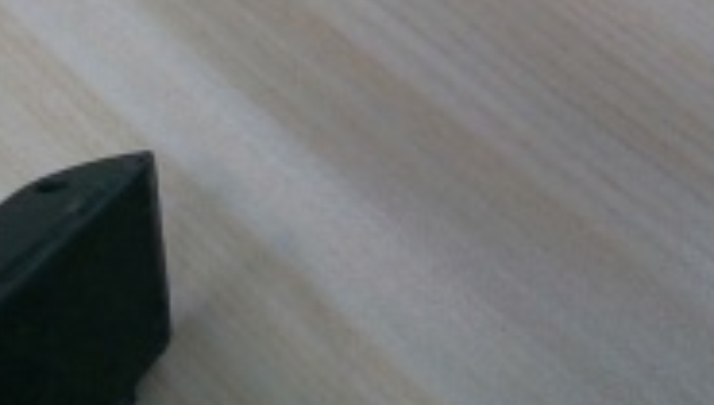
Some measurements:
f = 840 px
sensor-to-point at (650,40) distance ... 4.3 inches
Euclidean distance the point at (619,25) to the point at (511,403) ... 2.1 inches
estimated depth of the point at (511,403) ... 3.8 inches
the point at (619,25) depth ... 4.4 inches
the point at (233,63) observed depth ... 4.7 inches
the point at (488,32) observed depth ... 4.5 inches
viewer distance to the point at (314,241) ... 4.2 inches
